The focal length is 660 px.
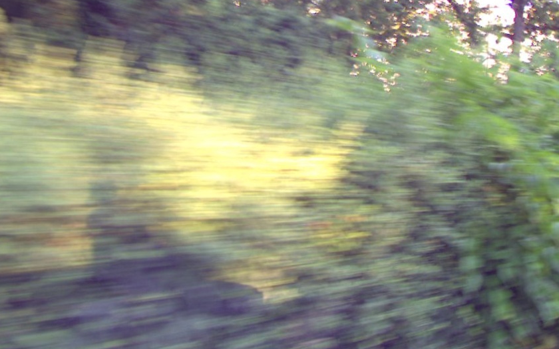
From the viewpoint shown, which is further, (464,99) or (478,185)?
(464,99)

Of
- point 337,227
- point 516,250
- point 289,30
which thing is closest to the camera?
point 337,227

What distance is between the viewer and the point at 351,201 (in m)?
3.48

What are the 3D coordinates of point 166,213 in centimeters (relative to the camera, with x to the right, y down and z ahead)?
(-44, 14, 251)

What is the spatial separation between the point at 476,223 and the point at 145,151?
252 centimetres

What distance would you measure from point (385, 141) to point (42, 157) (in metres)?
2.09

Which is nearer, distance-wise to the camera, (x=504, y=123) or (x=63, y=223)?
(x=63, y=223)

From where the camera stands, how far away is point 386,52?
5.06m

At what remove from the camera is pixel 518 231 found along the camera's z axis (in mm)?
4317

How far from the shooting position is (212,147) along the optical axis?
3087mm

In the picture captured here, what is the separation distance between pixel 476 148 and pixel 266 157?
5.95ft

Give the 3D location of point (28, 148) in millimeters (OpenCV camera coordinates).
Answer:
(-987, -99, 2529)

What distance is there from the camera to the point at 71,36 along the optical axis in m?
6.45

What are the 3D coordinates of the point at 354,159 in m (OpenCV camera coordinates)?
(0.38, -0.08, 3.50)

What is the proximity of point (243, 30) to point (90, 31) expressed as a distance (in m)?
1.74

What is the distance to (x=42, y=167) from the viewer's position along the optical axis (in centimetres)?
221

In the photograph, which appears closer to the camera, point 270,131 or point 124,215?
point 124,215

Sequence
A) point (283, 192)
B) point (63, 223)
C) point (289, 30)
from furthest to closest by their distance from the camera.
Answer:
point (289, 30)
point (283, 192)
point (63, 223)

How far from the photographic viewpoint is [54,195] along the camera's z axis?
224 centimetres

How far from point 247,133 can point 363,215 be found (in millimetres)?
757

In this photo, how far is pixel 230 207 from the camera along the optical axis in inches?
106

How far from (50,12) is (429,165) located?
3.56 meters

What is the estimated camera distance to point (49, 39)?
6.02 m
